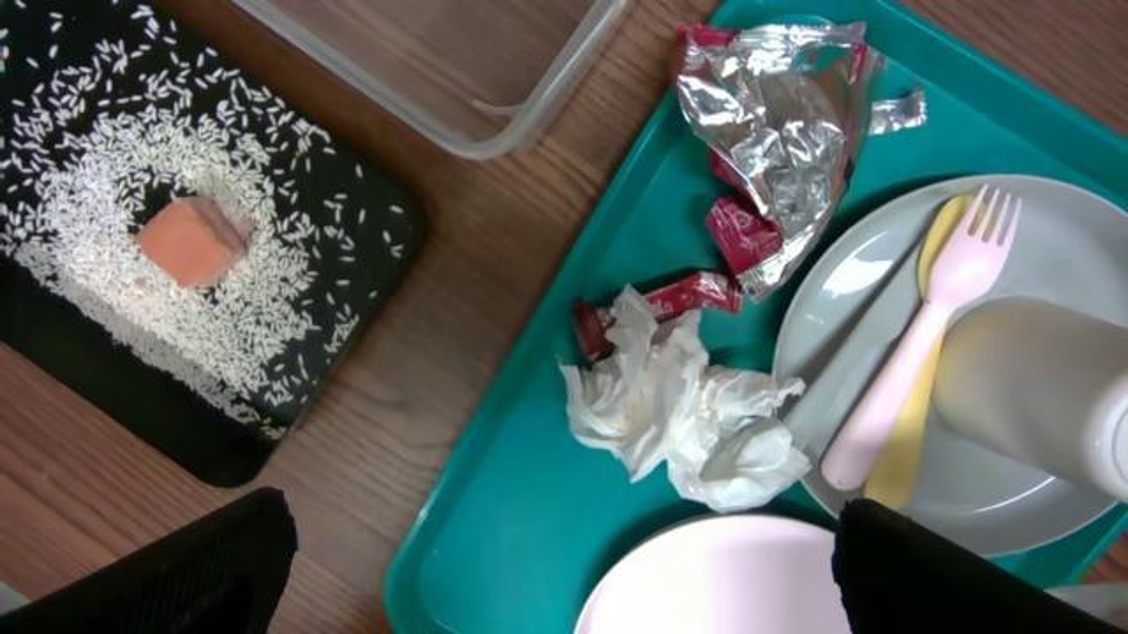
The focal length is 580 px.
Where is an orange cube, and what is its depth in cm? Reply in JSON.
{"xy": [191, 238], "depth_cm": 28.2}
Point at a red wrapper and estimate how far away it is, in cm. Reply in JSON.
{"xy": [661, 305], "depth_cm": 27.4}
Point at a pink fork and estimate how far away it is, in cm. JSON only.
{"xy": [917, 335], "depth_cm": 27.0}
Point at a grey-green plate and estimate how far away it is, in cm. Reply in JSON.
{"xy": [846, 300], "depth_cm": 27.7}
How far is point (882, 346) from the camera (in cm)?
27.8
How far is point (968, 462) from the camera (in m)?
0.289
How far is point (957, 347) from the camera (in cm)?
26.9
